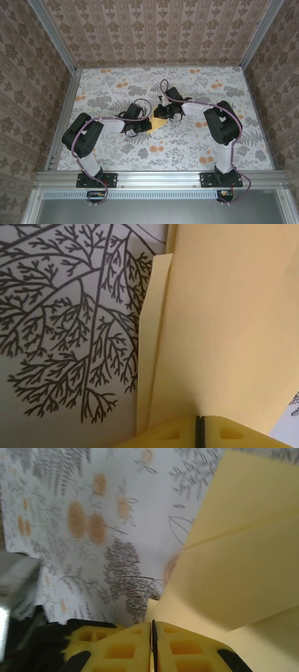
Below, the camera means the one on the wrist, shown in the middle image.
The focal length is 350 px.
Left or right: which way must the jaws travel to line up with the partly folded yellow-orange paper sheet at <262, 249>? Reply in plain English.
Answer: To grasp the partly folded yellow-orange paper sheet at <262, 249>, the jaws have to slide right.
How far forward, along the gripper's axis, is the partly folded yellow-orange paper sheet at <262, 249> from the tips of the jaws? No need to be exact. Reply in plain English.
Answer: In the gripper's forward direction, the gap from the tips to the partly folded yellow-orange paper sheet at <262, 249> measures 1in.
